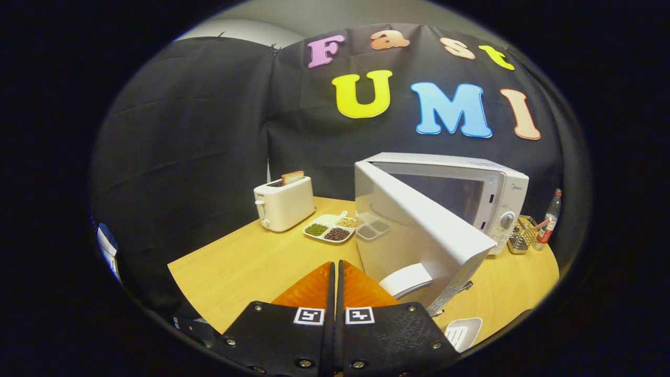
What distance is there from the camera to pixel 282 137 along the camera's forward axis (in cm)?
88.5

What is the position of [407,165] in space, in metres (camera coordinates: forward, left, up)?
(0.317, -0.134, 0.067)

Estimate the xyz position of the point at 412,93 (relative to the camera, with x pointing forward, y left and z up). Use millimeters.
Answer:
(574, -317, 512)

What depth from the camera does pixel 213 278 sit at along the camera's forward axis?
29.8cm

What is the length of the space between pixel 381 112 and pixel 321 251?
2.239 ft

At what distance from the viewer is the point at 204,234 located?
2.094 ft

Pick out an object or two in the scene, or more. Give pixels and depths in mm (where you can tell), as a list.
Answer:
- red-labelled bottle (549,217)
- wire basket (523,235)
- white microwave (502,193)
- white toaster (285,204): 515 mm
- wooden table (251,261): 383 mm

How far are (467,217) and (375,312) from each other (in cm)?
38.3

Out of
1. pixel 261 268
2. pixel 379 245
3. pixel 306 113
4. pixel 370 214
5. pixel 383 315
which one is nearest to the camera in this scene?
pixel 383 315

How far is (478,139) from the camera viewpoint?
0.485 meters

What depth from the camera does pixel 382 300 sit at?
0.083m

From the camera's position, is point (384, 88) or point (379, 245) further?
point (384, 88)

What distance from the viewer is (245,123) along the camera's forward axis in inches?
29.60

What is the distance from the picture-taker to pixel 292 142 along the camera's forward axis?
87.6cm

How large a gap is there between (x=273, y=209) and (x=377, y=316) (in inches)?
19.15

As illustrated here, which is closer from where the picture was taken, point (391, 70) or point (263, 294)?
point (263, 294)

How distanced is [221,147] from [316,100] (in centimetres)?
55.7

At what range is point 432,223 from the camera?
4.24 inches
